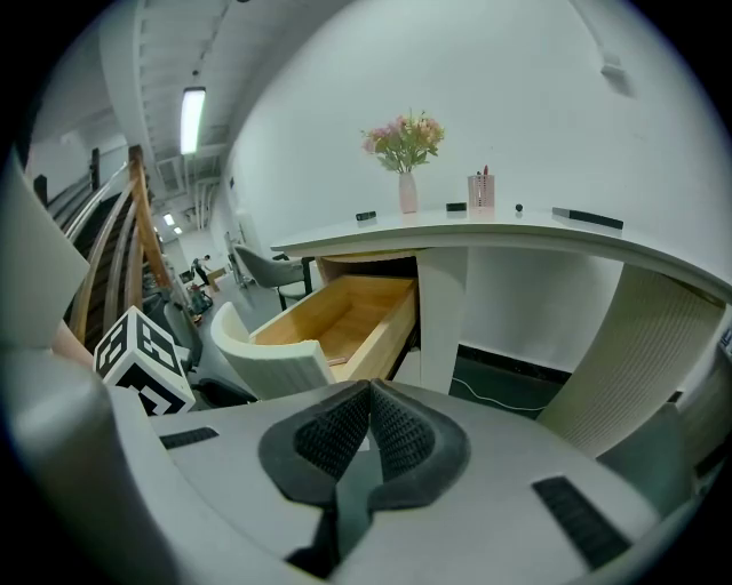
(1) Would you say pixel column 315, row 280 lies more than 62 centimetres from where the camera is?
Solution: Yes.
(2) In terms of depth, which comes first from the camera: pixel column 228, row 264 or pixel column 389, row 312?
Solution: Pixel column 389, row 312.
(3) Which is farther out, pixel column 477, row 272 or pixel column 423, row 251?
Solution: Pixel column 477, row 272.
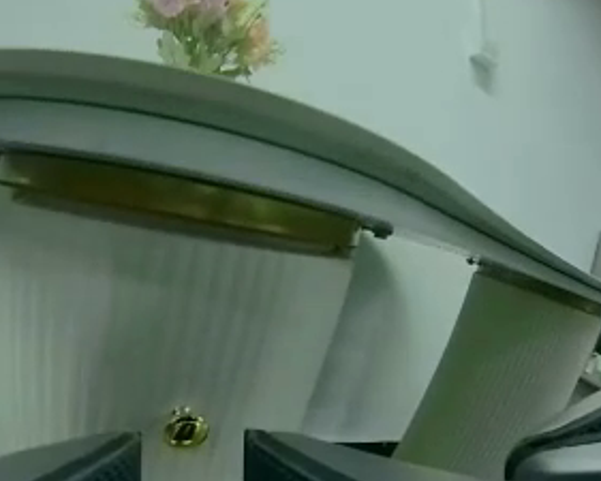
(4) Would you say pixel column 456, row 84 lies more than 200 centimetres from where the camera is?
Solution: No.
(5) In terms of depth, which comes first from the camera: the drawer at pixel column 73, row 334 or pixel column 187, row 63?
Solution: The drawer at pixel column 73, row 334.
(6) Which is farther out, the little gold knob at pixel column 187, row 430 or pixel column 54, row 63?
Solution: The little gold knob at pixel column 187, row 430.
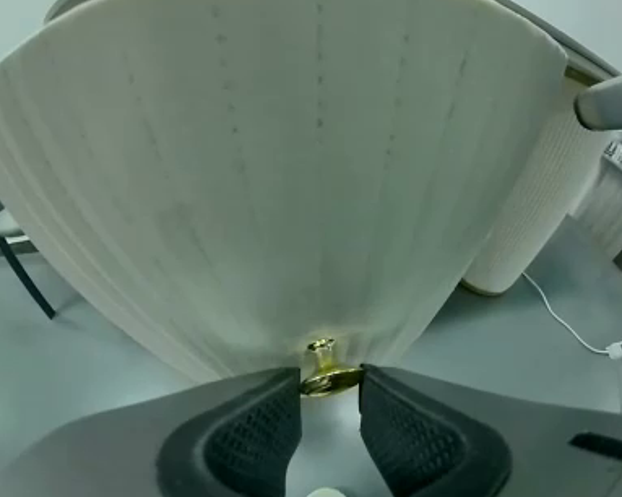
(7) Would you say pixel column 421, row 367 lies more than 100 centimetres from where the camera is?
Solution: No.
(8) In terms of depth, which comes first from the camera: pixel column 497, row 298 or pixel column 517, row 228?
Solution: Pixel column 517, row 228.
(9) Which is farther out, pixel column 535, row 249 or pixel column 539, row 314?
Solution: Pixel column 539, row 314.
